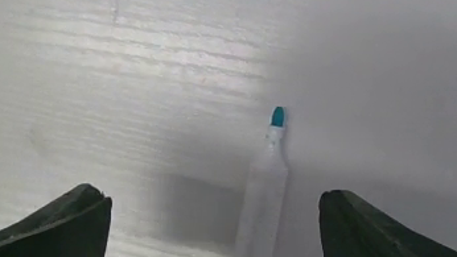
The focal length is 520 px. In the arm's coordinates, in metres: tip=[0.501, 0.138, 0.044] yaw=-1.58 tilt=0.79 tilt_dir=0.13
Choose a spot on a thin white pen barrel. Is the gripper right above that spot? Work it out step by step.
Thin white pen barrel: at (267, 178)
Spot straight below the gripper: (226, 179)
Gap right in the image ≈ 0.014 m
Gap up in the image ≈ 0.001 m
Image right, in the arm's axes = (cos(yaw), sin(yaw)) = (cos(-1.58), sin(-1.58)) = (-0.009, -1.000)
Image up, in the arm's axes = (-sin(yaw), cos(yaw)) = (1.000, -0.009)
Move = gap right × image right + gap up × image up = 0.014 × (-0.009, -1.000) + 0.001 × (1.000, -0.009) = (0.001, -0.014) m
Target = tip + move = (0.501, 0.138) + (0.001, -0.014) = (0.502, 0.124) m
Distance to move = √(0.001² + (-0.014)²) = 0.014 m
Lined up (within 0.02 m)? 0.014 < 0.02, so yes
